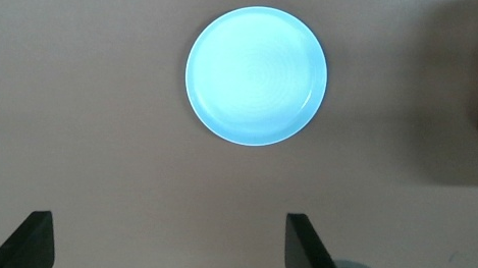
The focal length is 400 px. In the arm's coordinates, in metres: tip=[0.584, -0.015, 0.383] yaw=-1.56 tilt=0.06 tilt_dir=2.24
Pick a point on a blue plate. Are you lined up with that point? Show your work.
Blue plate: pixel (257, 63)
Going straight down, the gripper lands at: (198, 98)
Offset right in the image ≈ 0.079 m
Offset up in the image ≈ 0.045 m
Image right, in the arm's axes = (cos(yaw), sin(yaw)) = (cos(-1.56), sin(-1.56)) = (0.011, -1.000)
Image up, in the arm's axes = (-sin(yaw), cos(yaw)) = (1.000, 0.011)
Move = offset right * image right + offset up * image up = 0.079 * (0.011, -1.000) + 0.045 * (1.000, 0.011) = (0.046, -0.079) m
Target = tip + move = (0.584, -0.015) + (0.046, -0.079) = (0.630, -0.094) m
Length of the move = sqrt(0.046^2 + (-0.079)^2) = 0.091 m
Lined up (within 0.02 m)? 0.091 >= 0.02, so no
